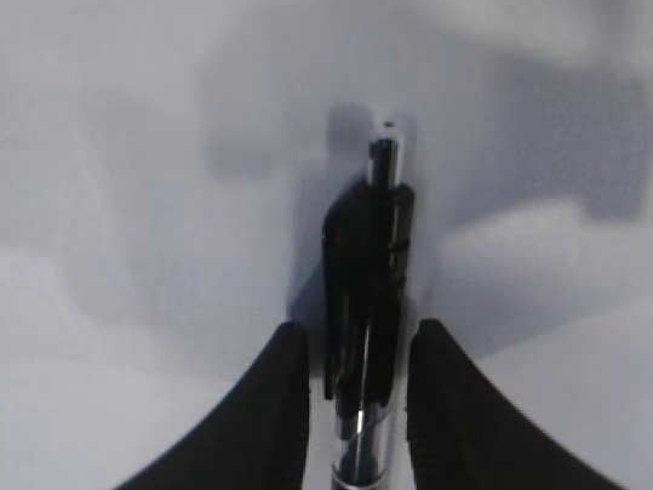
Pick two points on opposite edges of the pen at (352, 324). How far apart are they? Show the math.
True size: about 1.4 cm
Edges: (327, 322), (399, 329)
Size in pixels = sqrt((399 - 327)^2 + (329 - 322)^2) = 72 px
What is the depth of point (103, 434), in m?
0.133
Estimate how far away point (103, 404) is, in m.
0.129
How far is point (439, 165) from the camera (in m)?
0.105
